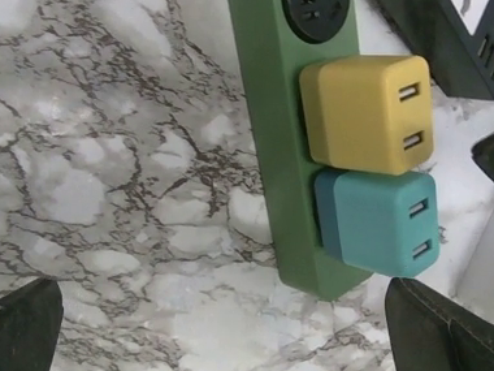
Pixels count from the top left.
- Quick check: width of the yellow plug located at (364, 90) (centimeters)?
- I'd say 5 cm.
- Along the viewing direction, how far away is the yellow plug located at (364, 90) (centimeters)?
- Its depth is about 20 cm.
